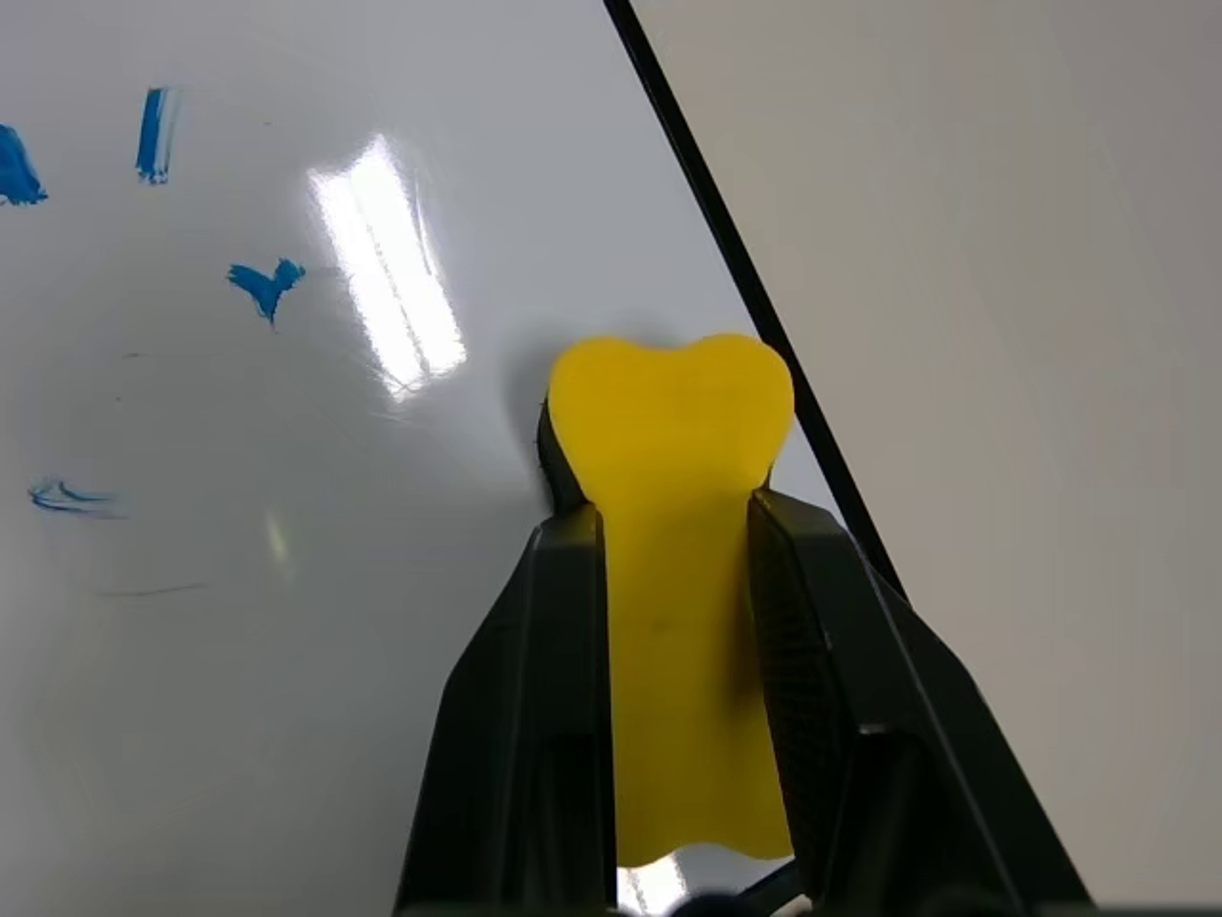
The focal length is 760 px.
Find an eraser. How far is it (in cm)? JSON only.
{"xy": [673, 497], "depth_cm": 9.8}
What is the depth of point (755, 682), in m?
0.09
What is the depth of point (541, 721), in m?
0.06
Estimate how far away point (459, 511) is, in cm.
11.0
